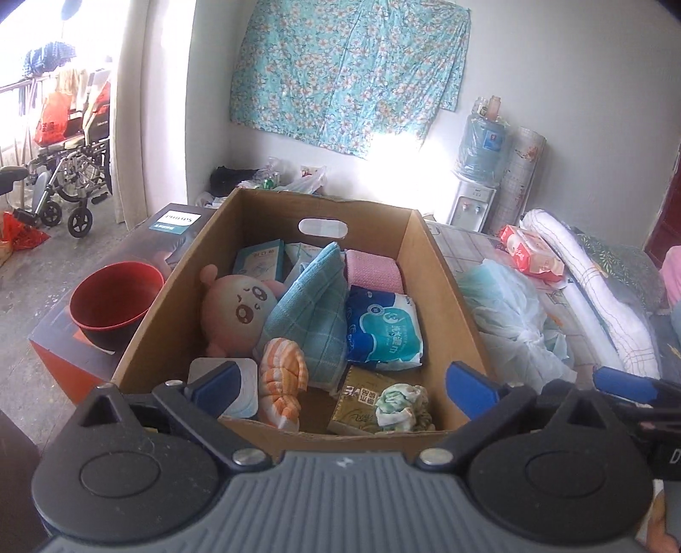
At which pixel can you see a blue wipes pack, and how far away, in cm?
(383, 327), 36.9 cm

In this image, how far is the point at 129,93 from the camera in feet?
3.550

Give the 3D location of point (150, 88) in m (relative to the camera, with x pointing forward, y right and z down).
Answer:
(1.140, -0.975, -1.011)

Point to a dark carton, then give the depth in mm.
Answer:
(76, 340), 365 mm

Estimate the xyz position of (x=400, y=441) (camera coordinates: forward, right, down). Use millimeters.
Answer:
(189, 36, 99)

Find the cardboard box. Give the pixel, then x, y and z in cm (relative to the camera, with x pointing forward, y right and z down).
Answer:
(450, 306), at (32.6, 11.3, 1.9)

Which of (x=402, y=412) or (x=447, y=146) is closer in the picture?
(x=402, y=412)

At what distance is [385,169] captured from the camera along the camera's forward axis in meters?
1.961

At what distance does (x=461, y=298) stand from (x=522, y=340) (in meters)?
0.096

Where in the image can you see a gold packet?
(362, 400)

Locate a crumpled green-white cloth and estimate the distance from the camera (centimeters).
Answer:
[402,403], 26.3 centimeters

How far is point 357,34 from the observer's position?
56.89 inches

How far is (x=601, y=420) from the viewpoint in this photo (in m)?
0.060

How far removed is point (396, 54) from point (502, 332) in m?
1.870

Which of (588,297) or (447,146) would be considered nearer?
(588,297)

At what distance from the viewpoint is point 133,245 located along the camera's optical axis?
0.593 meters

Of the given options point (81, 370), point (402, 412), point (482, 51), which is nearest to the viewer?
point (402, 412)

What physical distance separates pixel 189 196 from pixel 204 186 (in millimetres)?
188

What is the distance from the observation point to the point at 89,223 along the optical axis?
1326mm

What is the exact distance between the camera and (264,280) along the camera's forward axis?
0.395 metres

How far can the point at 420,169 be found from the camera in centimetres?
193.4

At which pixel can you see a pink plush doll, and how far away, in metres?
(236, 312), 0.318 metres

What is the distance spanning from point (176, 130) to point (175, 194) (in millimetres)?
359
